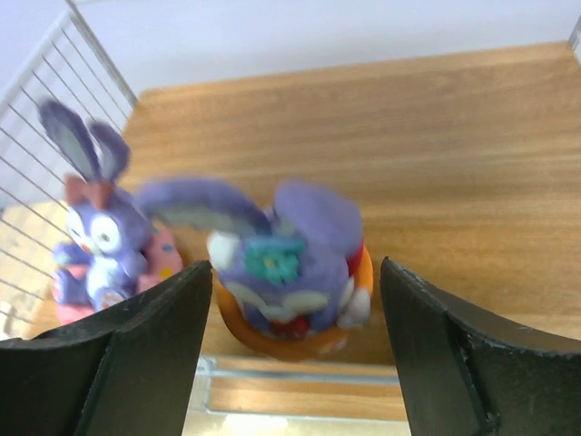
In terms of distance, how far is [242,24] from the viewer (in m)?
0.36

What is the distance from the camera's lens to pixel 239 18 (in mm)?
351

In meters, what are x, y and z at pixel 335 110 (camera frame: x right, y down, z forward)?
(0.023, -0.070, 0.220)

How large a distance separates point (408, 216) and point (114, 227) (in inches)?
5.15

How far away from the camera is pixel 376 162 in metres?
0.19

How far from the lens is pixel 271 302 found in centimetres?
9.6

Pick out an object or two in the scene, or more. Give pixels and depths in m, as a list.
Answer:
- shelf (454, 136): 0.191 m

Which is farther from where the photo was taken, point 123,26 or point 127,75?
point 127,75

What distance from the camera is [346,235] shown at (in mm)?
64

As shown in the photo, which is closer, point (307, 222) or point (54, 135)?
point (307, 222)

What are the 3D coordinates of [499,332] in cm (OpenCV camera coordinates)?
(4.1, 2.2, 7.2)

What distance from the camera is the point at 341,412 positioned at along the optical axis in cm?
34.4

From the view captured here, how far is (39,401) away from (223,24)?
38.0 cm

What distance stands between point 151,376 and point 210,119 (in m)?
0.19

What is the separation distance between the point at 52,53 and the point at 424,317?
238mm

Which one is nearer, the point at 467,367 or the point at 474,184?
the point at 467,367

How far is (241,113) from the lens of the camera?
0.776 feet

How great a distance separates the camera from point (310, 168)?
0.20 meters
